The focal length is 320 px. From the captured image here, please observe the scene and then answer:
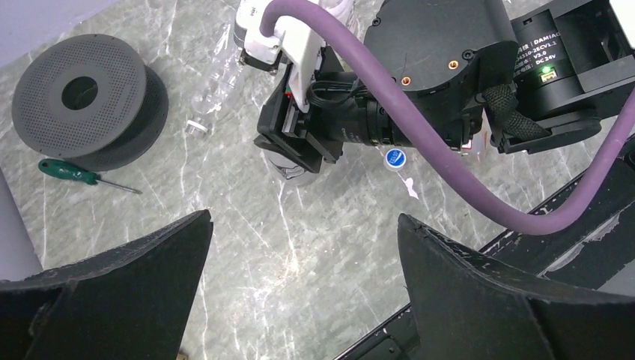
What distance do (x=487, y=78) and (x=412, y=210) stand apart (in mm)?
299

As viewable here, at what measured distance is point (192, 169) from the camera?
490 millimetres

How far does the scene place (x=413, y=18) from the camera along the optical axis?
0.15 metres

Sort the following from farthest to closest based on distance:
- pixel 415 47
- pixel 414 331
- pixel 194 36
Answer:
pixel 194 36 → pixel 414 331 → pixel 415 47

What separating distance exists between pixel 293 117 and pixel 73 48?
0.45 meters

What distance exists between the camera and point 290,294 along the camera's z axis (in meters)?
0.43

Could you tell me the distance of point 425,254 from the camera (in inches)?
4.32

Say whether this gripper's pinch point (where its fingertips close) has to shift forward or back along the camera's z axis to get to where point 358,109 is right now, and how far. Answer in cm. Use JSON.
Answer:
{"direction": "forward", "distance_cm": 8.7}

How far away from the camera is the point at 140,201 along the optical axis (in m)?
0.48

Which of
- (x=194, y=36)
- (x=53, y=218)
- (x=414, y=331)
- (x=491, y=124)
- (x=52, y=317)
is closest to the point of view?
(x=52, y=317)

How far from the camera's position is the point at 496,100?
196 mm

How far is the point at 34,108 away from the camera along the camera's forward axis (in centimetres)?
45.9

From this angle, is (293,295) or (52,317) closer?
(52,317)

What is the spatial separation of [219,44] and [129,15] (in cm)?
18.7

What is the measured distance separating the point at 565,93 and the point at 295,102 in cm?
16.6

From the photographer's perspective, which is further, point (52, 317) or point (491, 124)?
point (491, 124)

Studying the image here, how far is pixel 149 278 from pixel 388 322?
1.263ft

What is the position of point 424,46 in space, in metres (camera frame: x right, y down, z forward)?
(0.051, -0.064, 0.151)

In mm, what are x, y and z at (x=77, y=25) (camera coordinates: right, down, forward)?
(-433, -282, 578)

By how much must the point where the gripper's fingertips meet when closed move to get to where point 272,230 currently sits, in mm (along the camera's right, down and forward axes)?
(-57, 51, 309)

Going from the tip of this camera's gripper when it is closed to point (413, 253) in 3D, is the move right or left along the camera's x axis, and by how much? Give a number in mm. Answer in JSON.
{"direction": "right", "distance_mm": 43}

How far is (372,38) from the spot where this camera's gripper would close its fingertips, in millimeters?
98

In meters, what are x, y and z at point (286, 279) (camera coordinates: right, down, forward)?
(-0.041, 0.132, 0.440)

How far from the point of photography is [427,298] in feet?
0.35

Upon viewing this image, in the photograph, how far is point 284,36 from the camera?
18.8 centimetres

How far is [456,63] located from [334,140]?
13.8 cm

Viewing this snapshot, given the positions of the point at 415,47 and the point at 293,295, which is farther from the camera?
the point at 293,295
